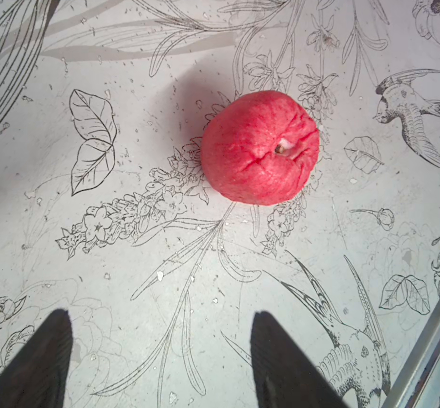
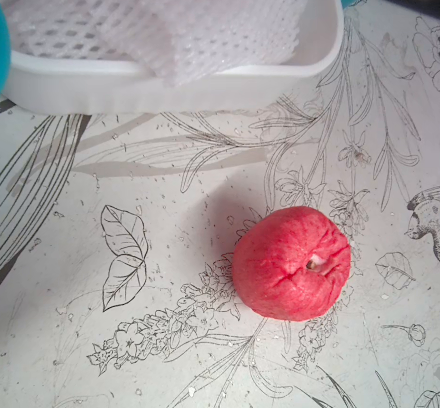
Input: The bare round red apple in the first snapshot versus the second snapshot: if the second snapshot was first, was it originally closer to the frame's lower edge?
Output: yes
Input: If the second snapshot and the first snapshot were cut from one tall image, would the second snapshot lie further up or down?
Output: up
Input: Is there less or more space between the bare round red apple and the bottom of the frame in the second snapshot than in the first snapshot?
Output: less
